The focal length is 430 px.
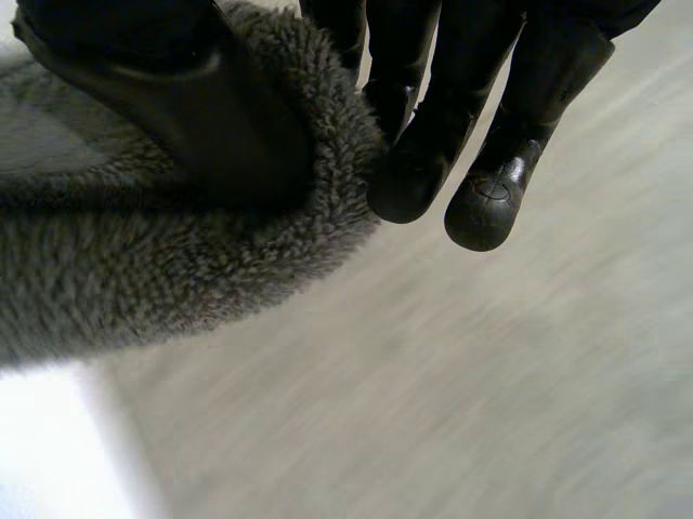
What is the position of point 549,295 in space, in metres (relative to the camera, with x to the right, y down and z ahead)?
(0.295, 0.057, 0.606)

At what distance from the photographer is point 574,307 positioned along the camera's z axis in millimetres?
596

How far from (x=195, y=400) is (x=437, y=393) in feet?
1.116

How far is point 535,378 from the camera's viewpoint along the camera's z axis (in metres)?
0.570

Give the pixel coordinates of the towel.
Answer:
[164,265]

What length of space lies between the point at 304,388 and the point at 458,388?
0.211 metres

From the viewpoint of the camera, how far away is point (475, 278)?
2.053 feet

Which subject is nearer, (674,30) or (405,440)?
(405,440)

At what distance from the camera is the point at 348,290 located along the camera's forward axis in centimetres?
63.9

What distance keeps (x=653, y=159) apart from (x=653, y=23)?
278mm

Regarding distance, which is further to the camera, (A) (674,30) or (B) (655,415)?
(A) (674,30)

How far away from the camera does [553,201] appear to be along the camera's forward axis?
653mm

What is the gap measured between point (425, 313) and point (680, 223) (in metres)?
0.400

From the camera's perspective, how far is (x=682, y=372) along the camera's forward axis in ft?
1.815

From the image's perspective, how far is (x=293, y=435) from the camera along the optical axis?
576mm

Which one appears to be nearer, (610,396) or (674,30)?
(610,396)

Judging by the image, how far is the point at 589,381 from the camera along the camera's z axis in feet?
1.842

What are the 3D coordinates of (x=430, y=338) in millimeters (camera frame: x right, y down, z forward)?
(124, 117, 602)
